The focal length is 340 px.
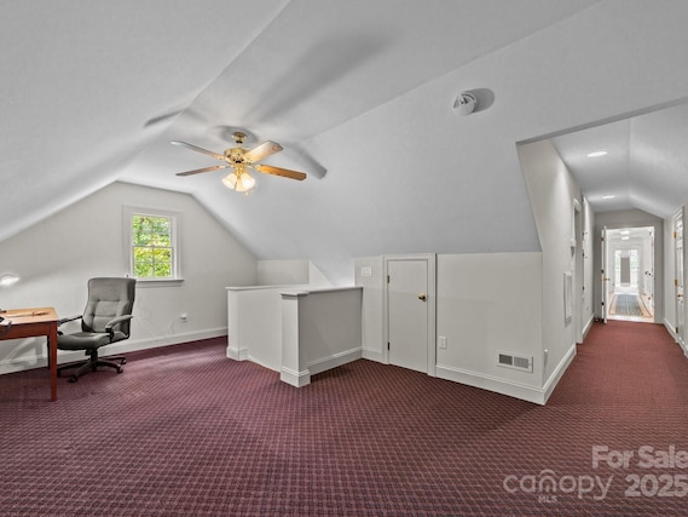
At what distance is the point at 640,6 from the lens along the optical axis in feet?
5.33

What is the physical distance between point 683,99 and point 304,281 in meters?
4.92

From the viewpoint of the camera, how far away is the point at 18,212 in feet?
9.26

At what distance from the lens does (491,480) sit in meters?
2.02

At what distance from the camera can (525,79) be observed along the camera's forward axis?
2109 millimetres

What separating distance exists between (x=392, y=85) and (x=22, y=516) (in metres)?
3.32

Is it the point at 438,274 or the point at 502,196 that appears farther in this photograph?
the point at 438,274

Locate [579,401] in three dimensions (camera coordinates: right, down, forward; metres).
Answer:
(2.17, 1.32, 3.20)

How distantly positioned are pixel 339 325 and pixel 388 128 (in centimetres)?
241

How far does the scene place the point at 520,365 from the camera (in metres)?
3.31

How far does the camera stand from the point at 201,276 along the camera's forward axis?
5.71 metres

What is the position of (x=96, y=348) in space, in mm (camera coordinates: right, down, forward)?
(-2770, 1000, 3621)

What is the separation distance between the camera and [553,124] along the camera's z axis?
227 cm

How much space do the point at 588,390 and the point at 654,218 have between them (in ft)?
19.4

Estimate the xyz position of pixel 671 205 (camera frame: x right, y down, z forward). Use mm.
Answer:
(4752, -772, 5087)

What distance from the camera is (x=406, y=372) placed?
13.1 ft

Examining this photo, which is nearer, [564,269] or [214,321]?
[564,269]

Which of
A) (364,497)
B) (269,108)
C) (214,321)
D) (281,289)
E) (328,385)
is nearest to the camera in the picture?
(364,497)

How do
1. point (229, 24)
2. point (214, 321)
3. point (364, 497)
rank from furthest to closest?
point (214, 321) → point (364, 497) → point (229, 24)

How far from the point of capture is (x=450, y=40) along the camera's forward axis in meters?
1.92

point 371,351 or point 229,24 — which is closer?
point 229,24

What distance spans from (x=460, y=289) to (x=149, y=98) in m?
3.26

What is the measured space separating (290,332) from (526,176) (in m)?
2.67
